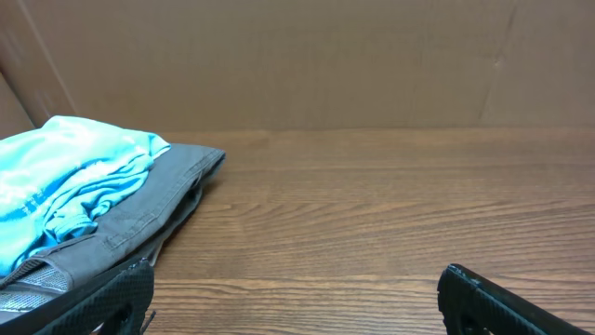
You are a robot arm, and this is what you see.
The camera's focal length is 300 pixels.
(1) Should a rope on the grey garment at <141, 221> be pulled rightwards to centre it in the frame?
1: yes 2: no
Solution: 1
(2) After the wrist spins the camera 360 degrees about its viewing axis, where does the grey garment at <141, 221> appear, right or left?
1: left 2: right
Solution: 1
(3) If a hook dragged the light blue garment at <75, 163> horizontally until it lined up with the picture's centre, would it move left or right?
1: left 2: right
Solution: 2
